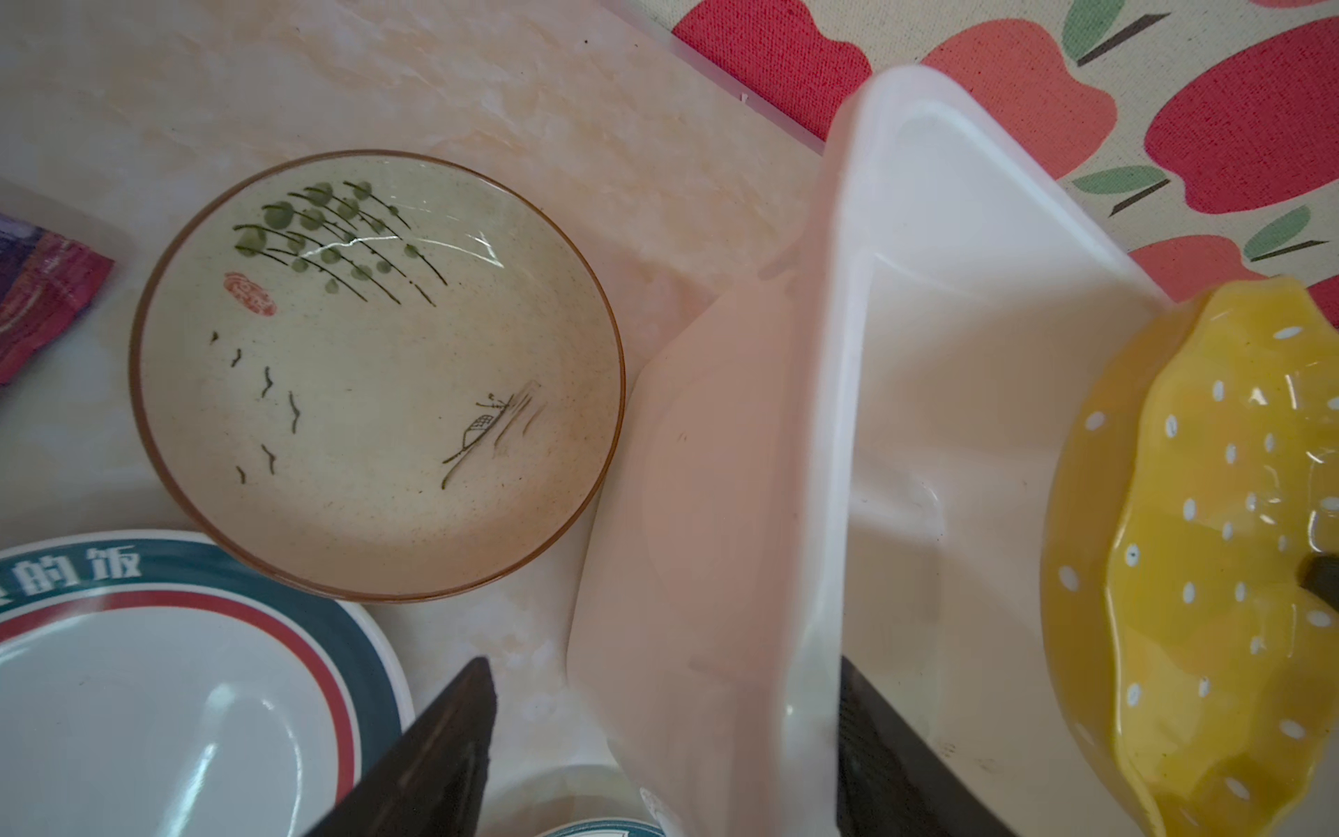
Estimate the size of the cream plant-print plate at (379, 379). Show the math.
True size ≈ 17.6 cm
Edges: (377, 151), (377, 599)
Size in pixels = 599 - 151 = 448 px
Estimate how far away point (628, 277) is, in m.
0.283
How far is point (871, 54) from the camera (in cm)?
35.8
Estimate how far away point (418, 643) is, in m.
0.203
